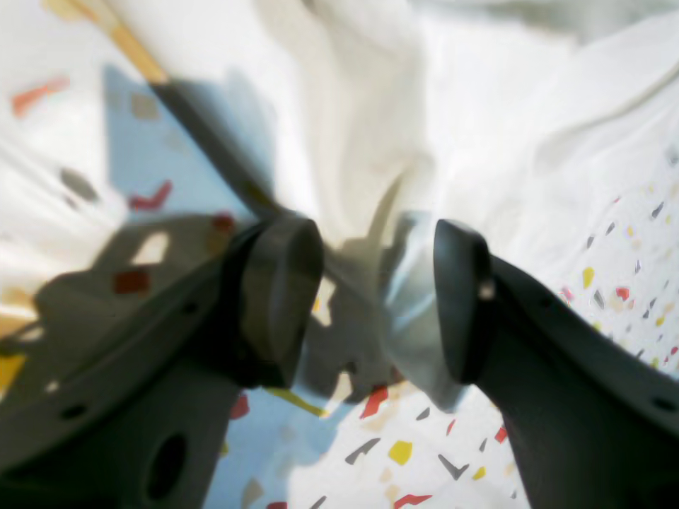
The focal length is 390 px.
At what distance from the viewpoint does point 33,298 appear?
102 mm

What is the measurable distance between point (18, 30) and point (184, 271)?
6.8 centimetres

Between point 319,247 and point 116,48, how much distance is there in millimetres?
74

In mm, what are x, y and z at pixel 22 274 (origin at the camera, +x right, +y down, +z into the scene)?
(-78, 5, 100)

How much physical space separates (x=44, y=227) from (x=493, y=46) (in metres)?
0.165

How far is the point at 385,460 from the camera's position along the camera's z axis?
166 millimetres

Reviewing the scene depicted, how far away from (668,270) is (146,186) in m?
0.316

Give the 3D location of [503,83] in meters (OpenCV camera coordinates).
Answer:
(0.070, -0.072, 0.160)

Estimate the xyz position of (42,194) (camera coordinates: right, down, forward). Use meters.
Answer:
(-0.072, -0.015, 0.099)

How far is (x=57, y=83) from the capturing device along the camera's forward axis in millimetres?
97

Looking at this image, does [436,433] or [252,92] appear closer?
[252,92]

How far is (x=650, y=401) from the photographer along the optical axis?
1.95 inches

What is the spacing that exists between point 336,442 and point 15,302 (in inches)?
4.47

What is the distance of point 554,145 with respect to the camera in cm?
18.0

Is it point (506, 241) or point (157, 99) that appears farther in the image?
point (506, 241)

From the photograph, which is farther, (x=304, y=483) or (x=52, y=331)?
(x=304, y=483)

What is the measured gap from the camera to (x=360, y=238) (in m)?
0.139

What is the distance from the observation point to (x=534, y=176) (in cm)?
17.8

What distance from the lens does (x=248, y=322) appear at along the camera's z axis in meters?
0.083

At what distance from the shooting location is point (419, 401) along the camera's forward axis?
0.170 m

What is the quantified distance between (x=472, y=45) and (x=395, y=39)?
37 millimetres
